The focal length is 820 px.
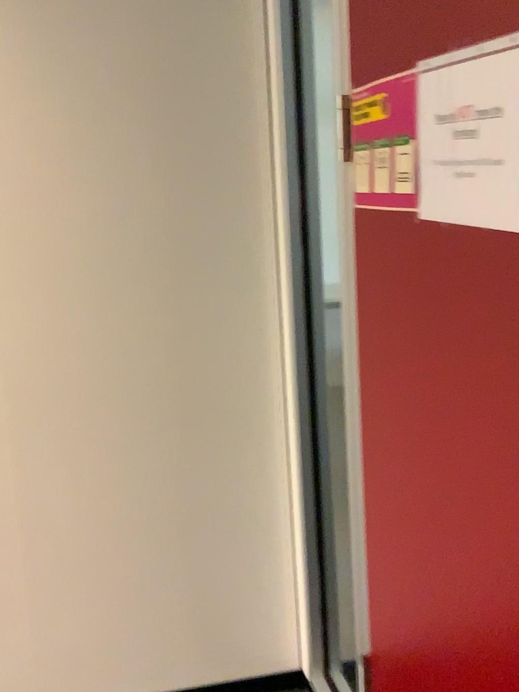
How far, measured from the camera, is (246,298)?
215 centimetres

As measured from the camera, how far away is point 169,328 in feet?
6.94

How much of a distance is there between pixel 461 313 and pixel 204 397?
112 cm

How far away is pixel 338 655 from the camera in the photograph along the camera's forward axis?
2371mm

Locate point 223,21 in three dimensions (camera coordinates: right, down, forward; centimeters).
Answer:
(-9, -80, 200)

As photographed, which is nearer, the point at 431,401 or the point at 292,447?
the point at 431,401

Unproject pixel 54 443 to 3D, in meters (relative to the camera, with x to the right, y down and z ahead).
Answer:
(-0.53, 0.25, 2.10)

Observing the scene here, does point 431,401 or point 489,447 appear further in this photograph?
point 431,401

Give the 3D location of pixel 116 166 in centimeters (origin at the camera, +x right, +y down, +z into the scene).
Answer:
(-35, -44, 201)

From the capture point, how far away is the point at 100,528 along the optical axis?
7.13ft

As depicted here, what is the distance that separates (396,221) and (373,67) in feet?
0.93

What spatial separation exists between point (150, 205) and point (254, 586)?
1.08 metres

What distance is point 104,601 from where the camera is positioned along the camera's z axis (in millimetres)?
2215

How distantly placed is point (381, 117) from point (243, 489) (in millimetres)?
1162

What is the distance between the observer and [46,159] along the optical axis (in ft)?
6.46

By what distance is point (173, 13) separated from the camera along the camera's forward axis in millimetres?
1972

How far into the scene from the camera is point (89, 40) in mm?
1939

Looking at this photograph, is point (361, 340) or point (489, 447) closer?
point (489, 447)

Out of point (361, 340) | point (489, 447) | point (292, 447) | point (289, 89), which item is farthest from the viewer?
point (292, 447)

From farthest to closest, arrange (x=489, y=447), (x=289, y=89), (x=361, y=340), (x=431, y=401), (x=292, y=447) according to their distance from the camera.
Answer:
(x=292, y=447) > (x=289, y=89) > (x=361, y=340) > (x=431, y=401) > (x=489, y=447)

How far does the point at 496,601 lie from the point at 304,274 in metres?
1.10

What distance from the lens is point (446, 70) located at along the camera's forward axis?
3.72ft

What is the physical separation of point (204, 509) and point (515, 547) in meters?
1.25
